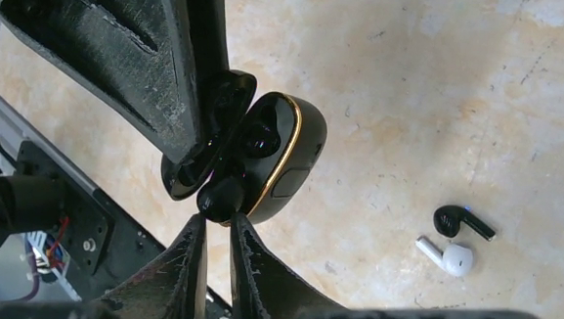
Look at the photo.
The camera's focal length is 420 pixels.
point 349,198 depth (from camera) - 29 centimetres
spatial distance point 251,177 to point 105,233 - 32 centimetres
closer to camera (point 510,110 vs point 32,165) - Point 510,110
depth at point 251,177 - 15 centimetres
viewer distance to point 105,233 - 41 centimetres
